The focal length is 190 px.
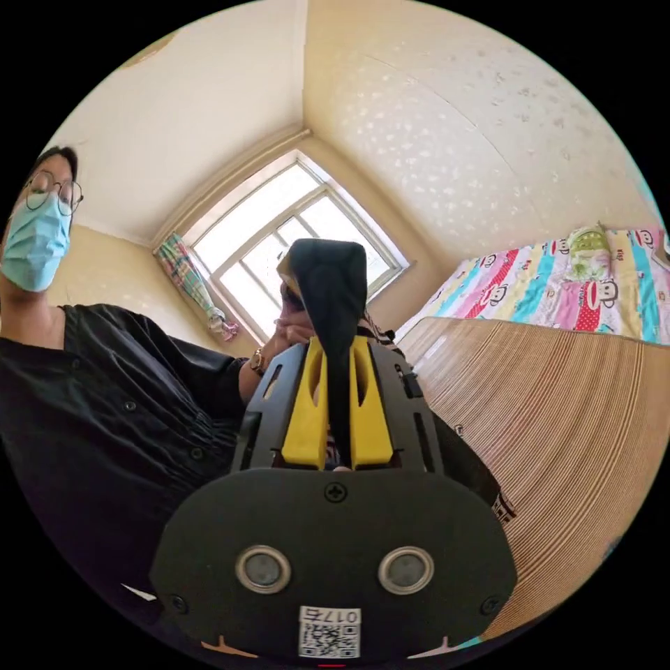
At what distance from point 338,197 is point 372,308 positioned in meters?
1.51

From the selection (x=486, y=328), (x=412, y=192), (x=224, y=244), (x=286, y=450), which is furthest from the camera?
(x=224, y=244)

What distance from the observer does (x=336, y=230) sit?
222.0cm

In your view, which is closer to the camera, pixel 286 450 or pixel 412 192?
pixel 286 450

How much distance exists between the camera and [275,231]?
2.13 meters

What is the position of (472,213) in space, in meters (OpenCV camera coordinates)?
(1.157, -1.078, 1.173)

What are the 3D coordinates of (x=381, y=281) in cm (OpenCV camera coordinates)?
(57.7, -74.6, 229.0)

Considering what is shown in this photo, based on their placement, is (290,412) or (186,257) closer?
(290,412)

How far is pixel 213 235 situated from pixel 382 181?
2207 mm

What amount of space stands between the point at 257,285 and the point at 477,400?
2353 millimetres

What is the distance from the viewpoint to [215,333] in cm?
193.3

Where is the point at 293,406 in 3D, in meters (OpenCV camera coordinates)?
(-0.017, 0.026, 0.076)

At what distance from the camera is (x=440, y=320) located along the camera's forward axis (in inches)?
49.76

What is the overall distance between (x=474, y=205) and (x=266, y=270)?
7.394 feet

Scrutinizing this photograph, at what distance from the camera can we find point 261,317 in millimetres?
2235

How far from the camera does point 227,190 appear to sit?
5.704 ft

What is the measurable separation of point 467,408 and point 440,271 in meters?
1.97

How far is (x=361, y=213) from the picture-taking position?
2066 millimetres

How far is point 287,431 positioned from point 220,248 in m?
2.81

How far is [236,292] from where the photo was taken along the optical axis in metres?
2.19

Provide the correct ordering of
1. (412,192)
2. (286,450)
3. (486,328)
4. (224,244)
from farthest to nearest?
(224,244) → (412,192) → (486,328) → (286,450)

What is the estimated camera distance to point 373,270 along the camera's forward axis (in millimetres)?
2320

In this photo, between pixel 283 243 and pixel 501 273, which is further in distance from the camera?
pixel 283 243
